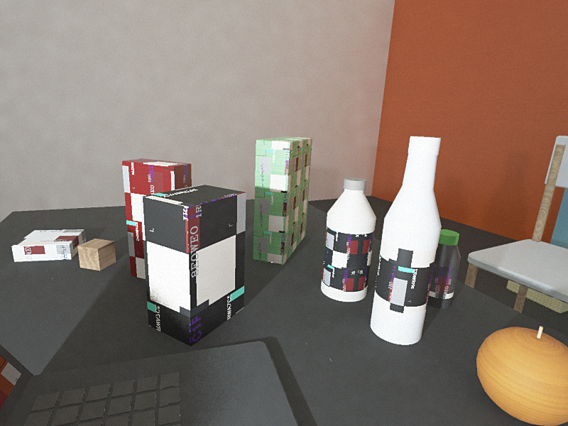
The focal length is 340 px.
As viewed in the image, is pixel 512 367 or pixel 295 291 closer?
pixel 512 367

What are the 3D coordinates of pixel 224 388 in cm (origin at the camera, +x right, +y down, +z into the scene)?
(-5.2, 15.4, 29.7)

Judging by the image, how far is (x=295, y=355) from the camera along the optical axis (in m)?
0.361

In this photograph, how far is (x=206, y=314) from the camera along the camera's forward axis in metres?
0.379

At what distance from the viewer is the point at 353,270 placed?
1.515 ft

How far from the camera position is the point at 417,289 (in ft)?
1.211

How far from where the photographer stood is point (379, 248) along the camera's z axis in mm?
686

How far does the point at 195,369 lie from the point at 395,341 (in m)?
0.222

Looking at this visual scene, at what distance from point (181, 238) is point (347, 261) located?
0.747ft

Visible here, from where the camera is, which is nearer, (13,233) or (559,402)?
(559,402)

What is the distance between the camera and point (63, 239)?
573mm

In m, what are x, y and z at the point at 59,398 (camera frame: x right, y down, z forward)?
(-0.185, 0.153, 0.278)

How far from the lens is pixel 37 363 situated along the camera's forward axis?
0.331m

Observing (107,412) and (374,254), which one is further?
(374,254)

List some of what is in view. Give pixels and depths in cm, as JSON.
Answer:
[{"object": "bottle", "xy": [408, 249], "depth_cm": 35.8}, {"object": "box", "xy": [280, 197], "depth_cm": 55.5}]

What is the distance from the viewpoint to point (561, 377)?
0.262 m

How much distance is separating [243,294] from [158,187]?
0.601ft

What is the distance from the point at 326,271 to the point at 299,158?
0.220 metres
